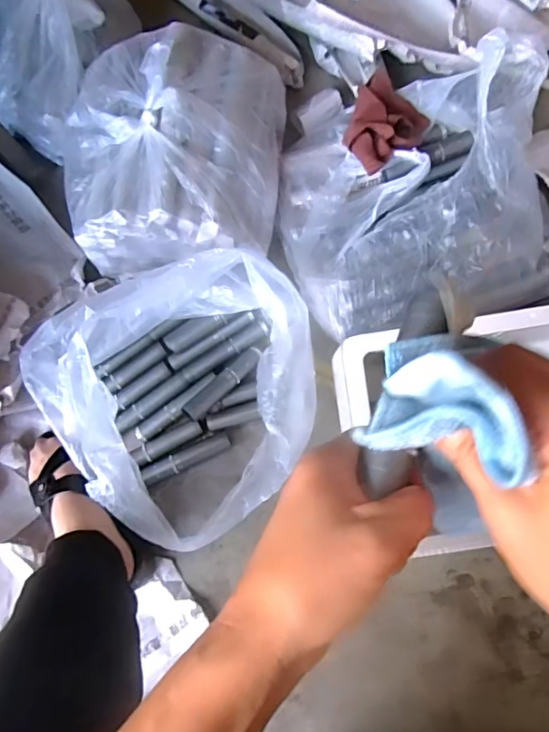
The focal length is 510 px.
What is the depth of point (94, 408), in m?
0.58
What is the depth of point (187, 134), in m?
0.63
